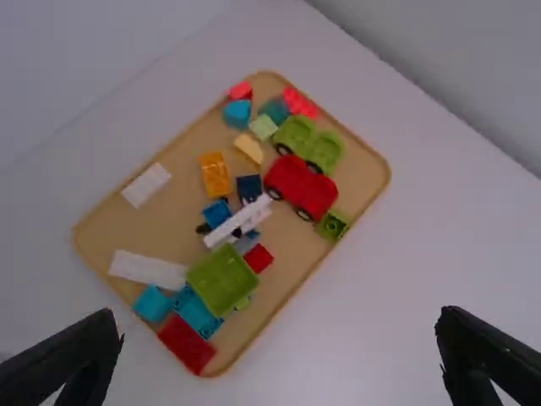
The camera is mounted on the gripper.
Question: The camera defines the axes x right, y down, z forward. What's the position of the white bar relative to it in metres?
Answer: (-0.047, 0.017, 0.402)

